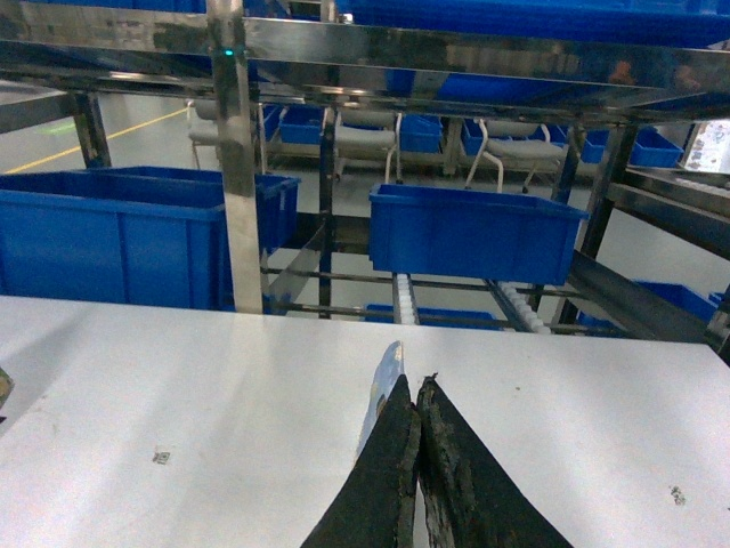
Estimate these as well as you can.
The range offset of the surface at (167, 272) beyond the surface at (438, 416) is 58.5 centimeters.
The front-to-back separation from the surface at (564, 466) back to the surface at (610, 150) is 69.9 centimeters.
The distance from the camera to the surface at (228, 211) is 54.8 centimeters.
